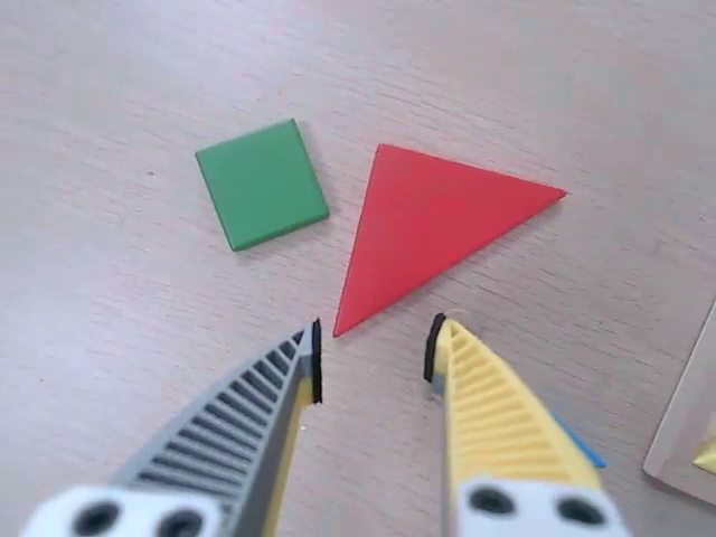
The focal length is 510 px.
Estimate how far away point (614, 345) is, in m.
0.187
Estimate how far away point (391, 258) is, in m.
0.180
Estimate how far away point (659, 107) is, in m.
0.187
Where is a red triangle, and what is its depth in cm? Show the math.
Pixel: (431, 229)
Edges: (377, 148), (451, 265)
Size in the image = √((451 − 377)² + (265 − 148)²) = 138 px
Real size ≈ 4.9 cm
Depth = focal length × real size / size in the image = 510 × 4.9 / 138 = 18.1 cm
